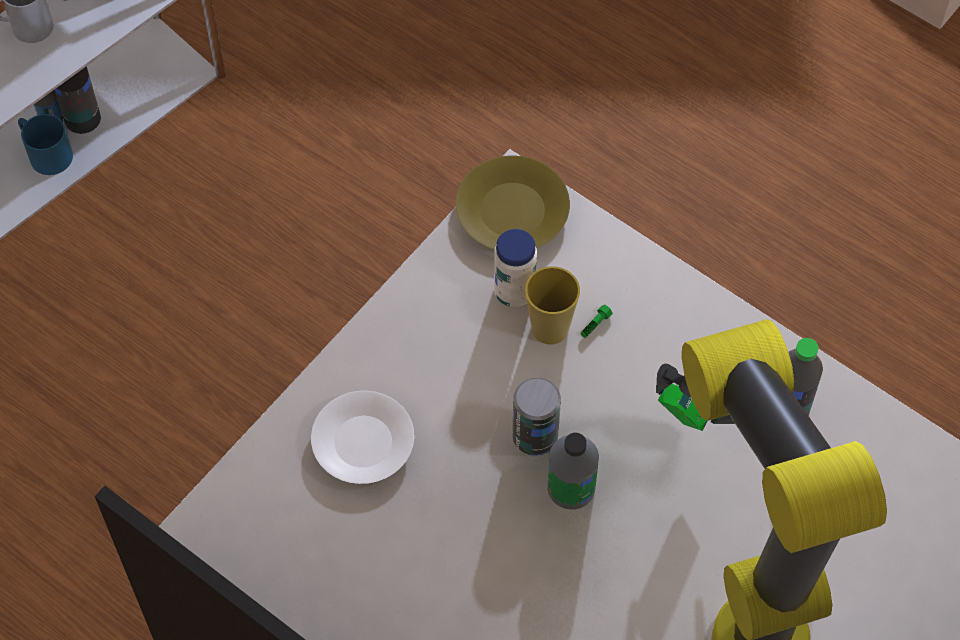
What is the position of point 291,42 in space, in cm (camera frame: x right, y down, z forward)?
(-40.6, -59.8, 433.6)

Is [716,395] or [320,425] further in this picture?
[320,425]

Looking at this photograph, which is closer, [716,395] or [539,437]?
[716,395]

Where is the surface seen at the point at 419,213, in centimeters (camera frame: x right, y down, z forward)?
(-12.4, -21.8, 412.5)

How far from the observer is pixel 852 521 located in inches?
87.61

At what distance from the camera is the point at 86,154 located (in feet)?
13.74

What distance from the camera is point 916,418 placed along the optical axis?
290.6 cm

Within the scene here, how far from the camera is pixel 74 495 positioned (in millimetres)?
3819

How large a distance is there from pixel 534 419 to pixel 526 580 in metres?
0.22

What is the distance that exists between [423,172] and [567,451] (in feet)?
5.07

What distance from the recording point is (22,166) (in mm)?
4172

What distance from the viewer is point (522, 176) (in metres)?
3.10

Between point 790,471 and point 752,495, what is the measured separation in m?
0.62

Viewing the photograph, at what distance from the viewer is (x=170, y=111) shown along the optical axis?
424.4 centimetres

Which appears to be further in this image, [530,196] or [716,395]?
[530,196]

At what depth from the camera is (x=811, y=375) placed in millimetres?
2775

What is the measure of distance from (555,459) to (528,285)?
0.28 metres
